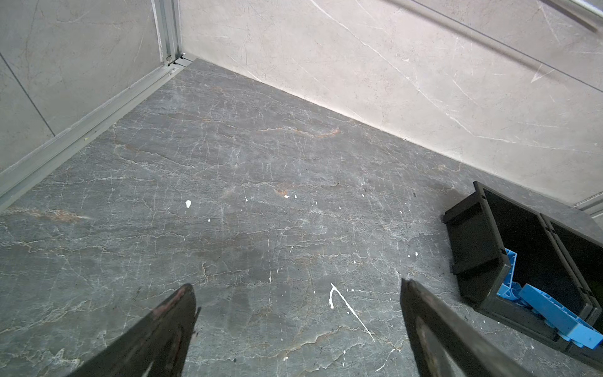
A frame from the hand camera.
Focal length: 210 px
**Question:** What side-to-side motion aligns the claw with the studded blue lego at (509, 286)?
**Answer:** 0.272 metres right.

**Question:** What side-to-side motion aligns the claw with the black container at (488, 223)?
**Answer:** 0.266 metres right.

**Question:** gripper pushed 0.38 metres where it points... still short of the black container at (488, 223)? (yes/no)
**Answer:** No.

**Question:** Is the gripper going to be short of the studded blue lego at (509, 286) even after moving 0.05 metres in the direction it points? (yes/no)
**Answer:** Yes.

